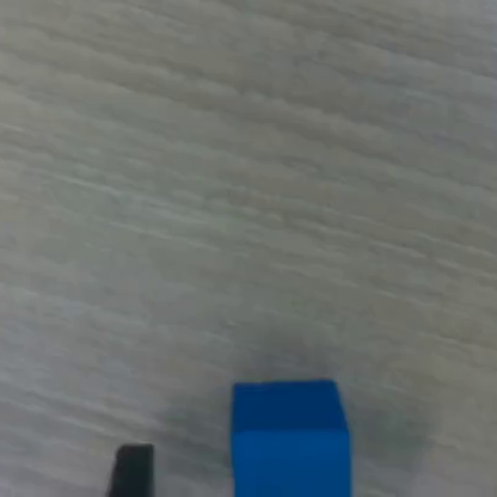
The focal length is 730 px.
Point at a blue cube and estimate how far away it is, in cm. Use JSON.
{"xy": [290, 436], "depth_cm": 15.5}
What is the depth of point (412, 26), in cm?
16.2
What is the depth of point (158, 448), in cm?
18.4
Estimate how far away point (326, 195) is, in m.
0.170
